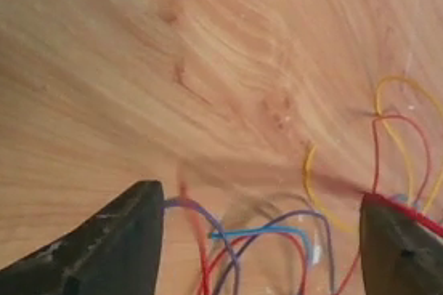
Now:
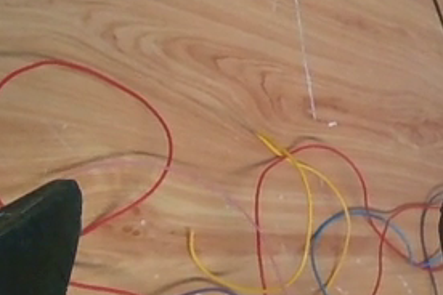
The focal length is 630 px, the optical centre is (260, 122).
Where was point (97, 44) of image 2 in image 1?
out of view
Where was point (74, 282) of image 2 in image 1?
[229, 149]
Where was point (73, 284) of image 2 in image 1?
[228, 150]
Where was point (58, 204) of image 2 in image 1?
on the gripper
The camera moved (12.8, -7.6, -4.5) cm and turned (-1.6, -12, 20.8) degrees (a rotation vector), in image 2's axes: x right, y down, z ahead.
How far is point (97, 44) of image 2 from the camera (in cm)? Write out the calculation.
Match in image 1: out of view, so can't triangulate
Depth: about 32.6 cm
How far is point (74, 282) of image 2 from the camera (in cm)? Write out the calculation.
Match in image 1: (229, 149)
Lens distortion: small
Without the rotation = (229, 149) rotated by (1.6, 12, -20.8) degrees = (368, 117)
Parallax in x = 368 - 74 = 294 px
Pixels from centre = 368 - 260 = 108 px
Depth = (focal length * move right - pixels from centre * move ahead) / parallax = (630 * 12.8 - 108 * (-4.5)) / 294 = (8064 - (-486)) / 294 = 8550 / 294 = 29.1 cm
